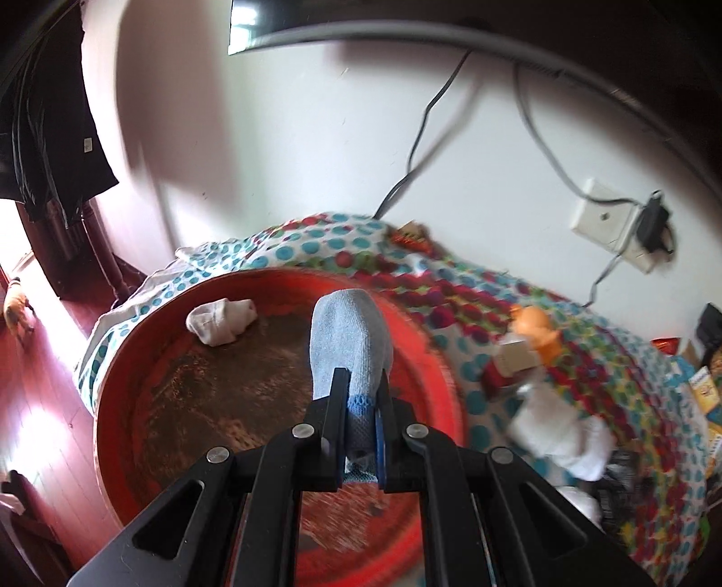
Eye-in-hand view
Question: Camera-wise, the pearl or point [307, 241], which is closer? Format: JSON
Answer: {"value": null}

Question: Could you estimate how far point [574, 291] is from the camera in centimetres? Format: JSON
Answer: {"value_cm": 36.5}

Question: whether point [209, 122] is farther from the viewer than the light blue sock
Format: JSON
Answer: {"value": true}

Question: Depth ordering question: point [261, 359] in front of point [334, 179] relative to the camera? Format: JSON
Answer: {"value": true}

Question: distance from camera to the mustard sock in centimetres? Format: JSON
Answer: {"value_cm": null}

